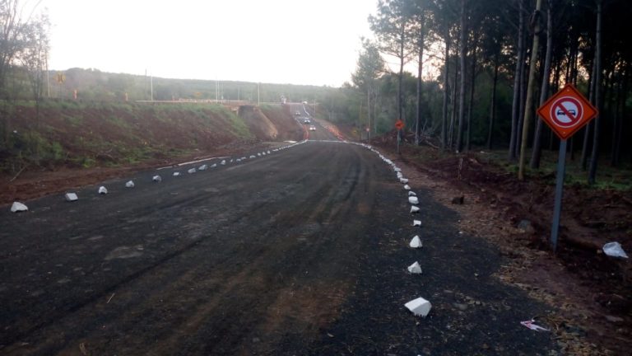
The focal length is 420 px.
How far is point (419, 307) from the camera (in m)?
4.61
